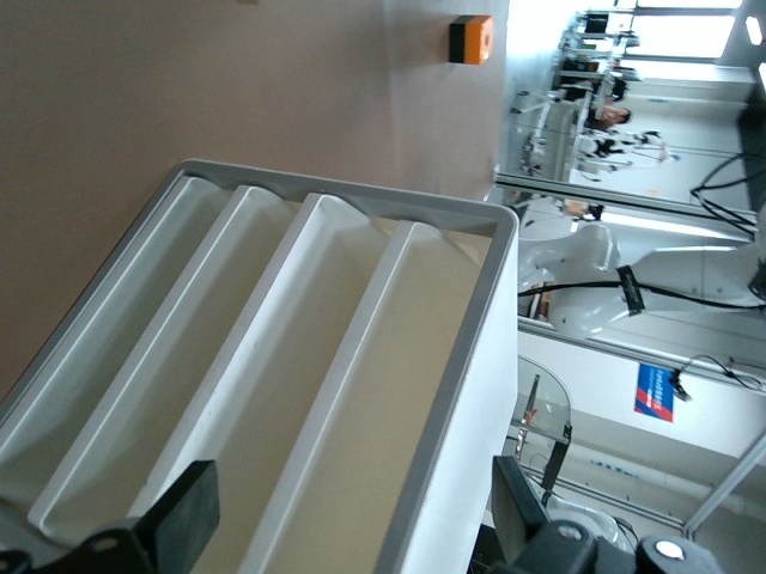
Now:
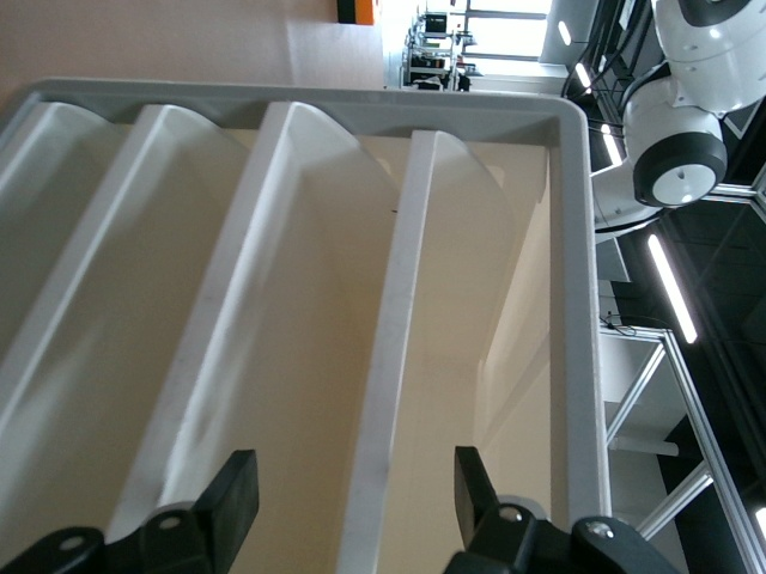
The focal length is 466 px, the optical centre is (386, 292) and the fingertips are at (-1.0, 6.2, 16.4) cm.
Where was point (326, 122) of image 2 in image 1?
[345, 207]
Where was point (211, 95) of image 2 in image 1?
[280, 180]
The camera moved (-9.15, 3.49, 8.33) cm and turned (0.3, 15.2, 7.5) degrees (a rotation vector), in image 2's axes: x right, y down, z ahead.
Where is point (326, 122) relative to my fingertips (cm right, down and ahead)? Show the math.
Same point in image 1: (345, 207)
Lens distortion: small
Corrected for the turn = (345, 207) rotated by (-0.3, -15.2, -7.5) degrees = (203, 219)
Parallax in x = 203 − 326 = -123 px
Pixels from centre = 203 − 386 = -183 px
Depth = (focal length × move right − pixels from centre × move ahead) / parallax = (466 × (-9.15) − (-183) × 8.33) / (-123) = (-4263.9 − (-1524.39)) / (-123) = -2739.51 / (-123) = 22.3 cm
Right of the camera = (x − centre x) × depth / focal length = (326 − 386) × 22.3 / 466 = -2.9 cm
Down from the camera = (y − centre y) × depth / focal length = (122 − 292) × 22.3 / 466 = -8.1 cm
From the fingertips = (right, down, depth) − fingertips = (-2.9, -8.1, 22.3) − (-1.0, 6.2, 16.4) = (-1.9, -14.3, 5.9) cm
Would closing now pinch that exact spot? no
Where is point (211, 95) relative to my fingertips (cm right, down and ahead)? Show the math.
Same point in image 1: (280, 180)
Lens distortion: small
Corrected for the turn = (280, 180) rotated by (-0.3, -15.2, -7.5) degrees = (123, 196)
Parallax in y = 196 − 95 = 101 px
Pixels from centre = 196 − 292 = -96 px
Depth = (focal length × move down − pixels from centre × move ahead) / parallax = (466 × 3.49 − (-96) × 8.33) / 101 = (1626.34 − (-799.68)) / 101 = 2426.02 / 101 = 24.0 cm
Right of the camera ≈ -9.2 cm
Down from the camera ≈ -10.3 cm
From the fingertips = (right, down, depth) − fingertips = (-9.2, -10.3, 24.0) − (-1.0, 6.2, 16.4) = (-8.2, -16.5, 7.6) cm
Would closing now pinch that exact spot? no
